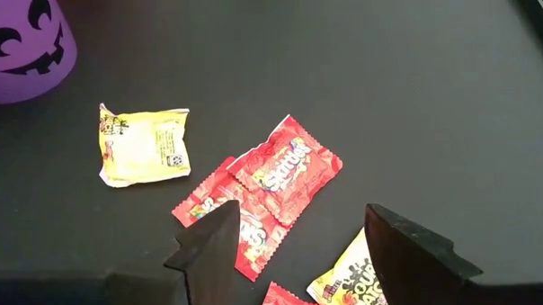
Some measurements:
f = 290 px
**Question:** If the image is rotated 180 degrees, which side of the red packet at (286,169) does the yellow packet at (142,145) end up on: left or right?
**Answer:** right

**Question:** Does nudging the red packet at (286,169) on its right side, as the camera sees it, move it closer or farther, relative to the yellow packet at (142,145)?
**Answer:** closer

